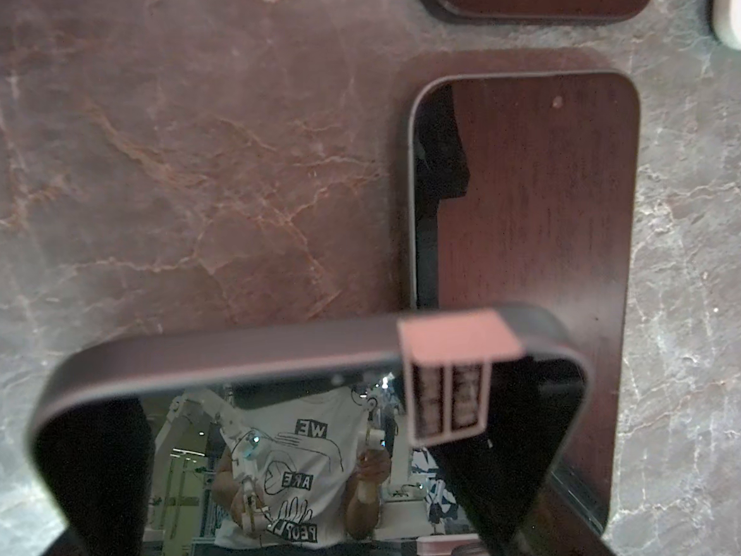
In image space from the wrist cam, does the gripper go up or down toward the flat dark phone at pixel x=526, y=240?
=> In the picture, up.
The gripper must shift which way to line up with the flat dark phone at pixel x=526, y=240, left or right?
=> Right, as far as I can tell.
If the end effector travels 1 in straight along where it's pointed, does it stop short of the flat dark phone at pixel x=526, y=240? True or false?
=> true
